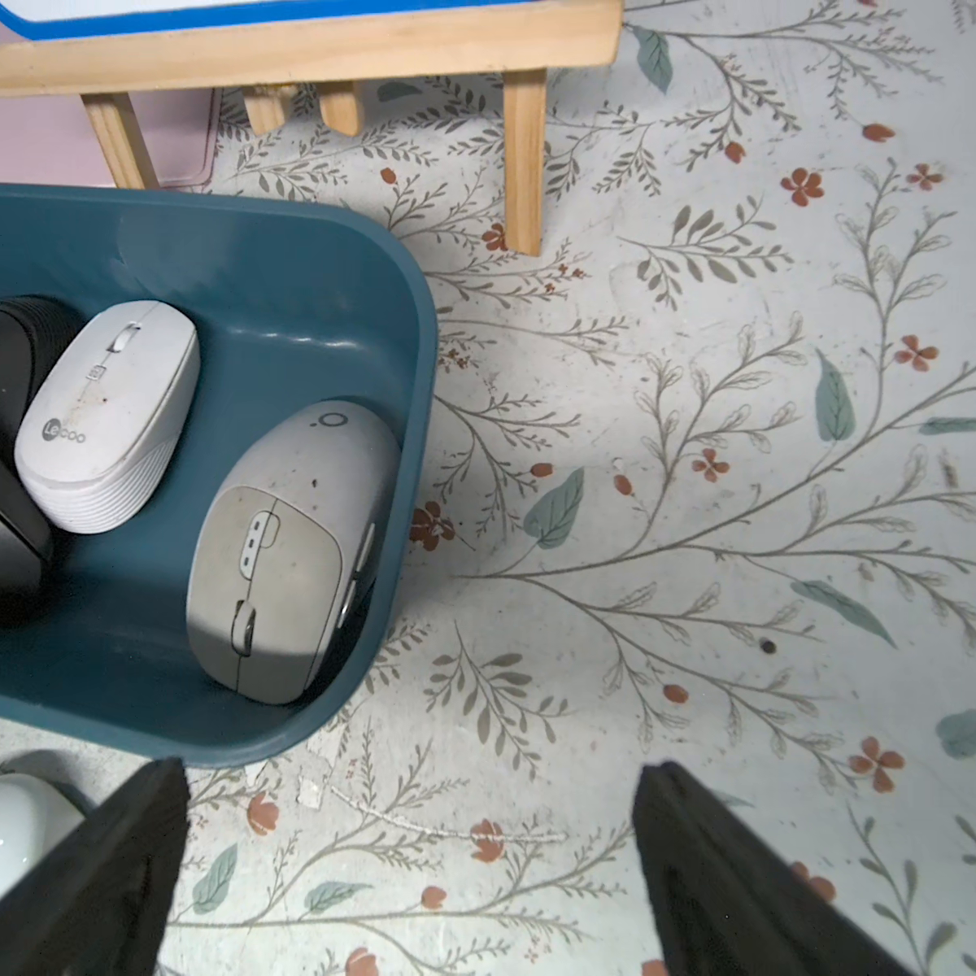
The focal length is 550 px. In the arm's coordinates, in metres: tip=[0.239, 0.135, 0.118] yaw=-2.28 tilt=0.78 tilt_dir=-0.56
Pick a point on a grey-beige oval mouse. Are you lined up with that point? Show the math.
Grey-beige oval mouse: pixel (290, 547)
Where the gripper would land, going straight down: (464, 725)
Offset right in the image: about -0.053 m
Offset up in the image: about 0.054 m
Image right, in the arm's axes = (cos(yaw), sin(yaw)) = (cos(-2.28), sin(-2.28)) = (-0.651, -0.759)
Image up, in the arm's axes = (-sin(yaw), cos(yaw)) = (0.759, -0.651)
Move = offset right * image right + offset up * image up = -0.053 * (-0.651, -0.759) + 0.054 * (0.759, -0.651) = (0.075, 0.005) m
New position = tip + move = (0.239, 0.135) + (0.075, 0.005) = (0.314, 0.140) m
Distance to move = sqrt(0.075^2 + 0.005^2) = 0.075 m
Lined up (within 0.02 m)? 0.075 >= 0.02, so no
